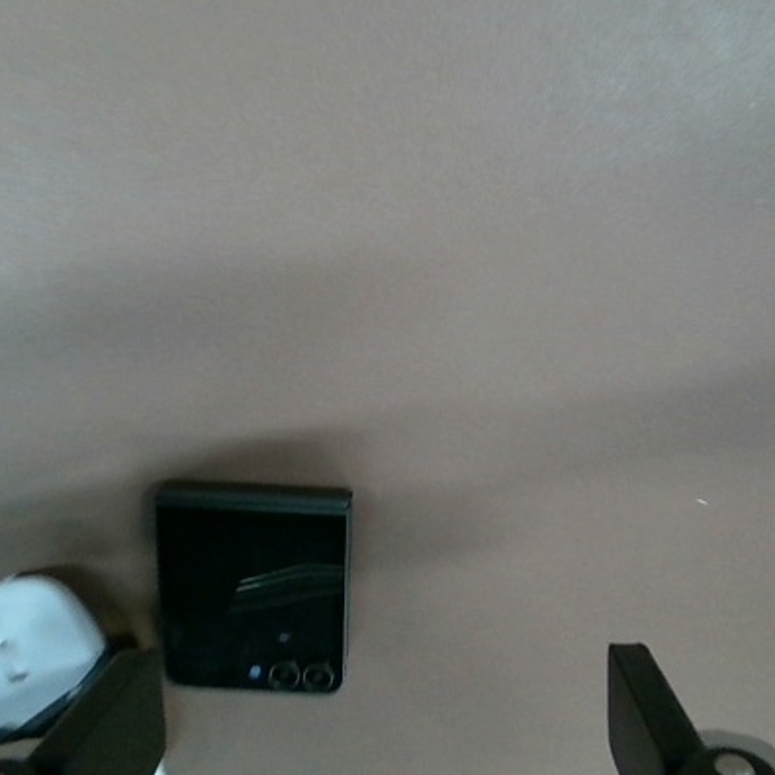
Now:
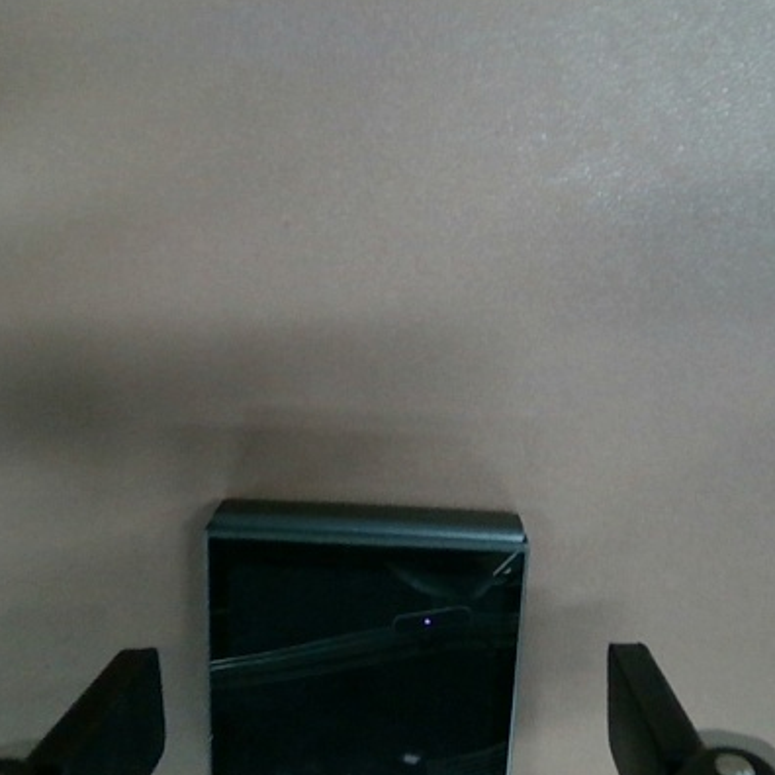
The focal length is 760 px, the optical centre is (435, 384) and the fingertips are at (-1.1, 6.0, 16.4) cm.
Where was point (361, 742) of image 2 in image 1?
[253, 628]
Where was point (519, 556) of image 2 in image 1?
[342, 518]
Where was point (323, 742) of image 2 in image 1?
[230, 627]
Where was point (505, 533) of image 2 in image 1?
[339, 501]
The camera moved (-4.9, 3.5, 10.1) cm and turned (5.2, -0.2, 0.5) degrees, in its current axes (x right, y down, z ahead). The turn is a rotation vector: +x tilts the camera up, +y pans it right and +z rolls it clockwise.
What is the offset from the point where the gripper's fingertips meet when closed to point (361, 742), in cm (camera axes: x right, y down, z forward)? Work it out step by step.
Same point in image 1: (253, 628)
Lens distortion: small
Without the rotation = (253, 628) rotated by (-5.2, 0.2, -0.5) degrees = (252, 708)
Disparity in x = 252 - 361 = -109 px
Pixels from centre = 252 - 435 = -183 px
Depth = (focal length * move right - pixels from centre * move ahead) / disparity = (760 * (-4.9) - (-183) * 10.1) / (-109) = (-3724 - (-1848.3)) / (-109) = -1875.7 / (-109) = 17.2 cm
Right of the camera = (x - centre x) * depth / focal length = (361 - 435) * 17.2 / 760 = -1.7 cm
Down from the camera = (y - centre y) * depth / focal length = (742 - 384) * 17.2 / 760 = 8.1 cm
From the fingertips = (right, down, depth) - fingertips = (-1.7, 8.1, 17.2) - (-1.1, 6.0, 16.4) = (-0.6, 2.1, 0.8) cm
Is that point where the fingertips would close? no
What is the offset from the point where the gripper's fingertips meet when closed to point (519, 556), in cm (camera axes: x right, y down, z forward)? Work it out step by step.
Same point in image 1: (342, 518)
Lens distortion: small
Without the rotation = (342, 518) rotated by (-5.2, 0.2, -0.5) degrees = (344, 591)
Disparity in x = 344 - 519 = -175 px
Pixels from centre = 344 - 435 = -91 px
Depth = (focal length * move right - pixels from centre * move ahead) / disparity = (760 * (-4.9) - (-91) * 10.1) / (-175) = (-3724 - (-919.1)) / (-175) = -2804.9 / (-175) = 16.0 cm
Right of the camera = (x - centre x) * depth / focal length = (519 - 435) * 16.0 / 760 = 1.8 cm
Down from the camera = (y - centre y) * depth / focal length = (556 - 384) * 16.0 / 760 = 3.6 cm
From the fingertips = (right, down, depth) - fingertips = (1.8, 3.6, 16.0) - (-1.1, 6.0, 16.4) = (2.9, -2.4, -0.4) cm
Is that point where the fingertips would close? no
